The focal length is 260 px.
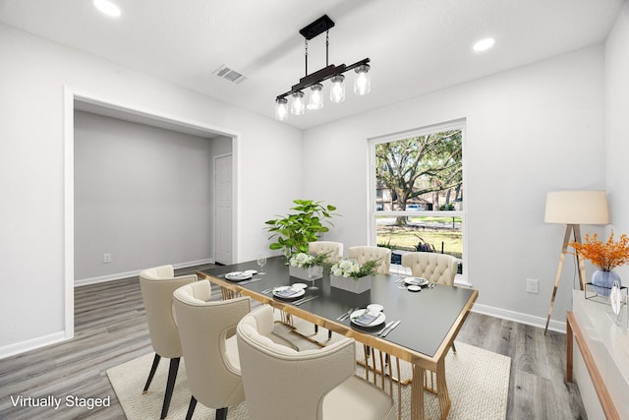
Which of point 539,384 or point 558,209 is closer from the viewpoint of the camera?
point 539,384

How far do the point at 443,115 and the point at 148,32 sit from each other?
129 inches

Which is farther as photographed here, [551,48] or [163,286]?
[551,48]

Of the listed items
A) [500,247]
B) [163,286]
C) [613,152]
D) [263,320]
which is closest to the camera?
[263,320]

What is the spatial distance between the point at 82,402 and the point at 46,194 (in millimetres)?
1830

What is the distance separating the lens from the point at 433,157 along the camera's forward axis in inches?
143

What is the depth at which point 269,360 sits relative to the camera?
2.71 feet

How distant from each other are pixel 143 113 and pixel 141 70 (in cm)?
46

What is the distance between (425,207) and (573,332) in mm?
2107

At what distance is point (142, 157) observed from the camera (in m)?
4.94

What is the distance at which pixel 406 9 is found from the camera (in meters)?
2.01

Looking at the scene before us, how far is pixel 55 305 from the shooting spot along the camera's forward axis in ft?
8.14

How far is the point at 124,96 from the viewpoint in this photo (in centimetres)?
286

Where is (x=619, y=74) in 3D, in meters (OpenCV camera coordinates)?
(2.39, -1.06, 2.07)

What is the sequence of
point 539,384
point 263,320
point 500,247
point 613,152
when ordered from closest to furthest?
point 263,320
point 539,384
point 613,152
point 500,247

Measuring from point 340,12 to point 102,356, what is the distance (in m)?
3.42

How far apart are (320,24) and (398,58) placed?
971 mm

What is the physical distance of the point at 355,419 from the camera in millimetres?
1039

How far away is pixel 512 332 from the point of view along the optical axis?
262 cm

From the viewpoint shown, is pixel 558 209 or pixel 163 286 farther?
pixel 558 209

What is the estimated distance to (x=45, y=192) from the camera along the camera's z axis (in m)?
2.43

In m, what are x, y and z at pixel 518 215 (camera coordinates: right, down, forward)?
(2.21, 0.06, 2.86)

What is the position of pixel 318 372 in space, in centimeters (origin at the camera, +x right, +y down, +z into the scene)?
(1, 50, 81)
